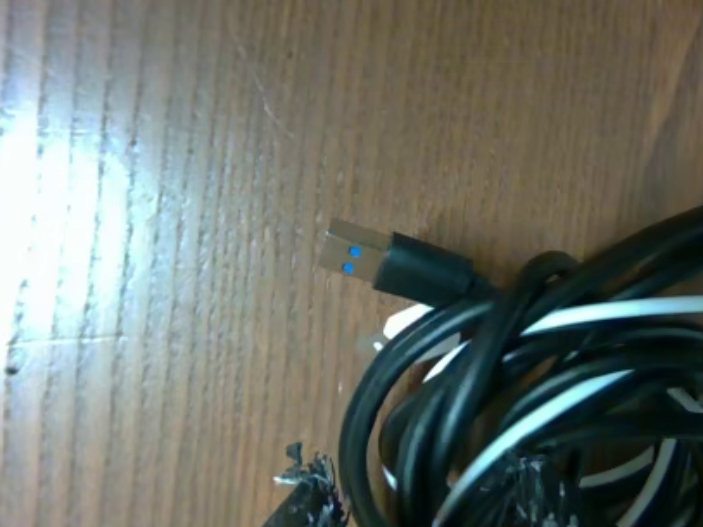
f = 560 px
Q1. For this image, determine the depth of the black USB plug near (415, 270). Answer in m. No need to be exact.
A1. I'd say 0.13 m.

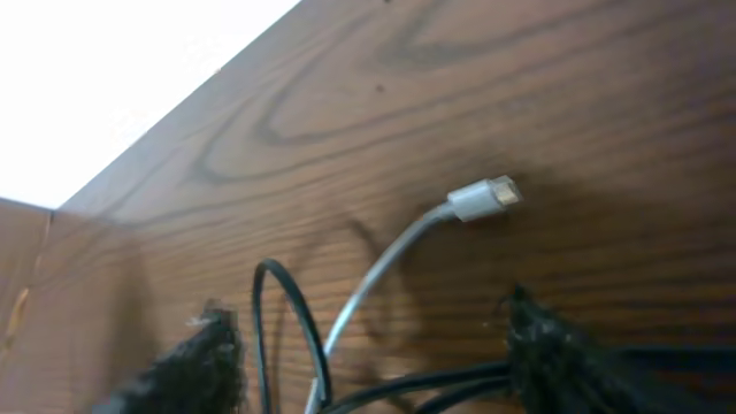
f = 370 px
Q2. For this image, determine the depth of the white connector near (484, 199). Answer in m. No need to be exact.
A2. I'd say 0.14 m.

